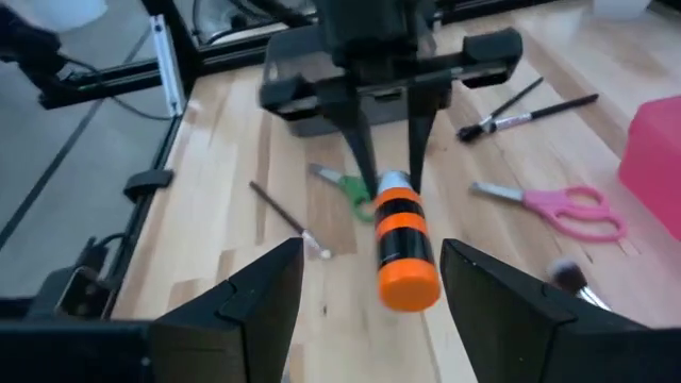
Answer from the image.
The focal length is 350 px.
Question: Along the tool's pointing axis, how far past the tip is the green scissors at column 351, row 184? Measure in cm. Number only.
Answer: 24.8

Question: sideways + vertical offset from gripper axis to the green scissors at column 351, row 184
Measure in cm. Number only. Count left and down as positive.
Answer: [-0.1, 6.3]

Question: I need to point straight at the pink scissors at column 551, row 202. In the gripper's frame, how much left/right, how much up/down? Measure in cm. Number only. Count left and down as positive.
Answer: [-17.6, 5.9]

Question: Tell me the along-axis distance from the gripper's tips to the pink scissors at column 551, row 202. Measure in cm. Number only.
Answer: 18.7

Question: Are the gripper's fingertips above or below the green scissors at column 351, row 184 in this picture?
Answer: below

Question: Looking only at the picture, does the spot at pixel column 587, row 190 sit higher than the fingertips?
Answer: yes

